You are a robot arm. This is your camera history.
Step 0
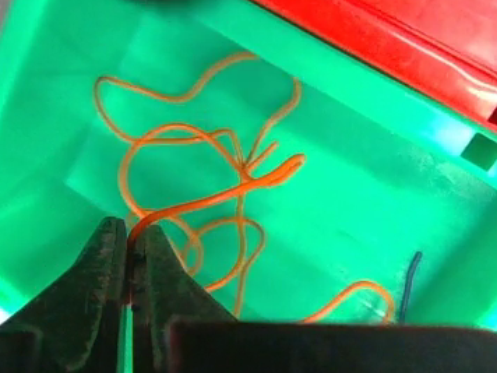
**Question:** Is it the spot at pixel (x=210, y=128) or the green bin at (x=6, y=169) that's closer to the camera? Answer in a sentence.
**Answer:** The nearer to the camera, of the spot at pixel (x=210, y=128) and the green bin at (x=6, y=169), is the green bin at (x=6, y=169).

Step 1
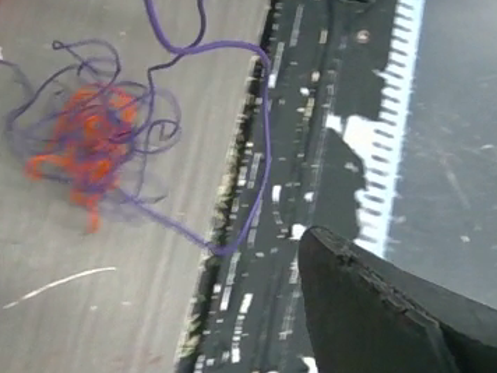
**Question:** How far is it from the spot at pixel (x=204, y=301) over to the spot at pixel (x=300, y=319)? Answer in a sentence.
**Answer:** The distance separating the spot at pixel (x=204, y=301) and the spot at pixel (x=300, y=319) is roughly 0.074 meters.

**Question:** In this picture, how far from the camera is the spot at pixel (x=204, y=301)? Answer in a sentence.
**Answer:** The spot at pixel (x=204, y=301) has a depth from the camera of 0.447 meters.

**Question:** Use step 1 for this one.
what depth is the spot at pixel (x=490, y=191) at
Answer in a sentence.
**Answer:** The spot at pixel (x=490, y=191) appears at a camera distance of 0.547 meters.

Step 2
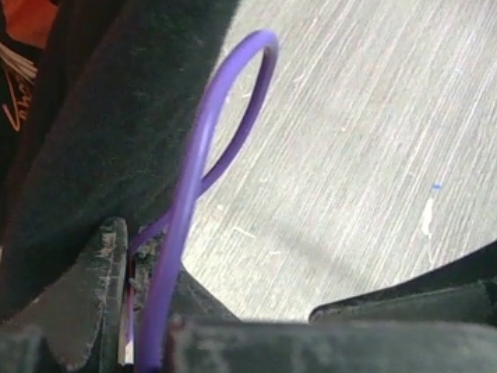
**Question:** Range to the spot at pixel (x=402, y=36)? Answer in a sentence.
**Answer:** The spot at pixel (x=402, y=36) is at a depth of 0.549 meters.

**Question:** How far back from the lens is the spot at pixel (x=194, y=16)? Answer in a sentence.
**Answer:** The spot at pixel (x=194, y=16) is at a depth of 0.109 meters.

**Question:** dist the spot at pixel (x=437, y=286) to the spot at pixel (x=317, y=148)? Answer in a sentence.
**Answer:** A string stretched from the spot at pixel (x=437, y=286) to the spot at pixel (x=317, y=148) would measure 0.225 meters.

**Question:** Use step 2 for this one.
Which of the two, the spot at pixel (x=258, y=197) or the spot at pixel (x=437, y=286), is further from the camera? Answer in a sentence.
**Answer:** Looking at the spot at pixel (x=258, y=197) and the spot at pixel (x=437, y=286), the one further back is the spot at pixel (x=258, y=197).

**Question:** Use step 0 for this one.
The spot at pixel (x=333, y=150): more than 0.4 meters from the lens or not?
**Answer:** no

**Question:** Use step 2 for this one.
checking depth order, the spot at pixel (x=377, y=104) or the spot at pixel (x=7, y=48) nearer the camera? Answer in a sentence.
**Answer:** Of the spot at pixel (x=377, y=104) and the spot at pixel (x=7, y=48), the camera is closer to the spot at pixel (x=7, y=48).

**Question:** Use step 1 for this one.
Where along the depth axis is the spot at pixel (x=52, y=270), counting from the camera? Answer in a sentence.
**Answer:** The depth of the spot at pixel (x=52, y=270) is 0.409 meters.

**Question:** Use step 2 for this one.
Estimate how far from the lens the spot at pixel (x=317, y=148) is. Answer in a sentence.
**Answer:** The spot at pixel (x=317, y=148) lies at roughly 0.485 meters from the camera.

